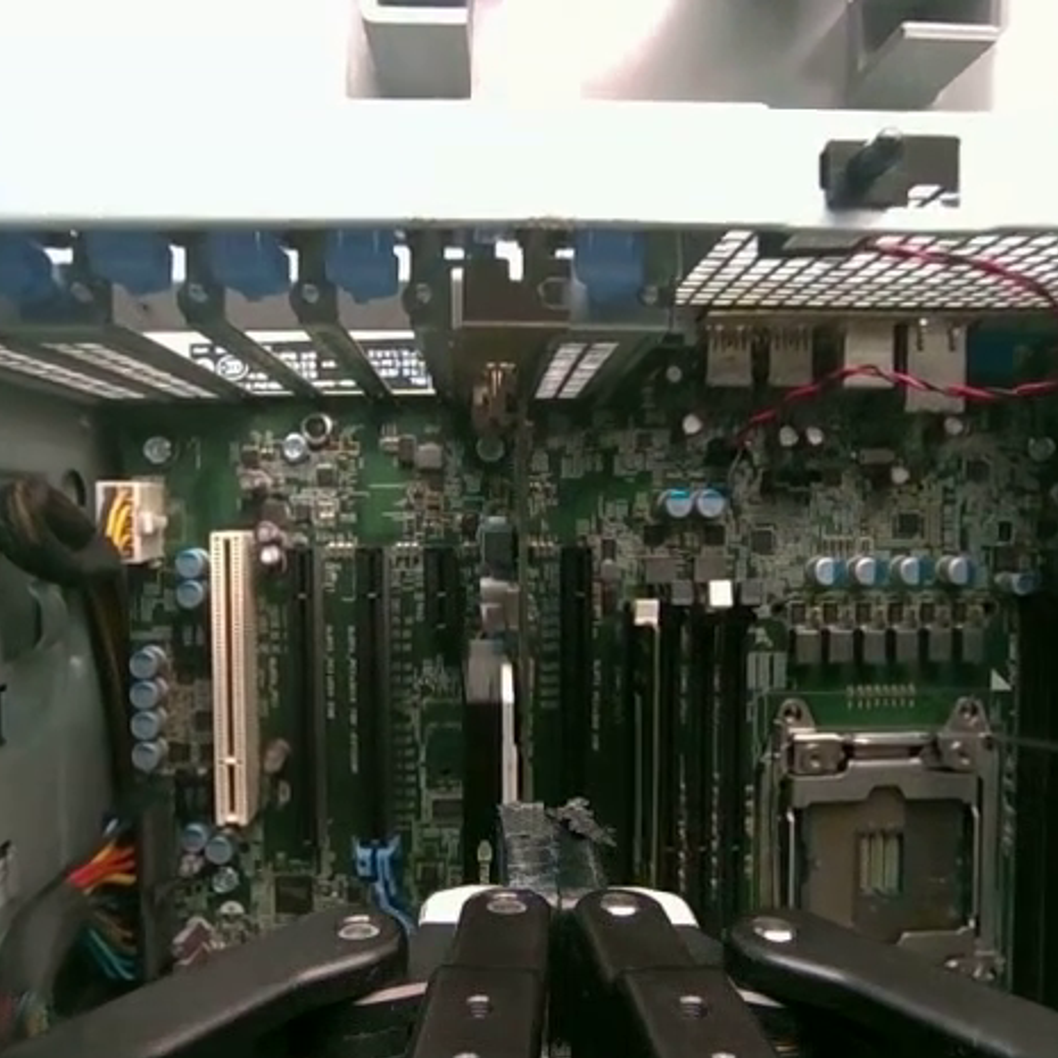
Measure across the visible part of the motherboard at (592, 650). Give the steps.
True size ≈ 27.4 cm
Edges: (132, 629), (1018, 671)
Apparent size = √((1018 - 132)² + (671 - 629)²) = 887 px
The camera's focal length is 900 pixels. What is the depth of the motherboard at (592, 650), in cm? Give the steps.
Distance = focal length · true size / apparent size = 900 · 27.4 / 887 = 27.8 cm
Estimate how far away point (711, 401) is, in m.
0.270
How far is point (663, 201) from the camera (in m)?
0.121
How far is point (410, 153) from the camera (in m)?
0.119
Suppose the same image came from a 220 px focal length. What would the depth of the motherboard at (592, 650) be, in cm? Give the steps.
Distance = focal length · true size / apparent size = 220 · 27.4 / 887 = 6.8 cm
